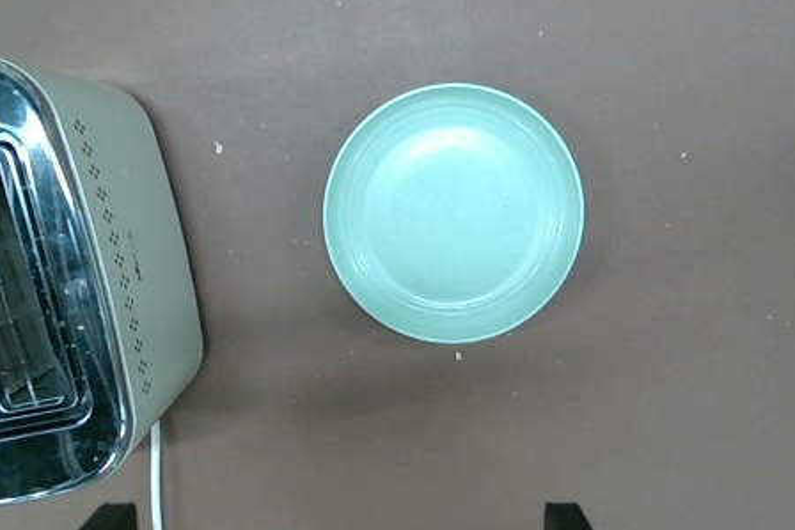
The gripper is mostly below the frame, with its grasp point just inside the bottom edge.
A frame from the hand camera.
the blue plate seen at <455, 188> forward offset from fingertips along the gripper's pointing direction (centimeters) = 38.0
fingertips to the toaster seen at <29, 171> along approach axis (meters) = 0.202
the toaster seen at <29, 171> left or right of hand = left
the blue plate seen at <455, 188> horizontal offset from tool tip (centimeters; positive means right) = 6.2
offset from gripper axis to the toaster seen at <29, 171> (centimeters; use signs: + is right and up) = [-17.8, 9.0]
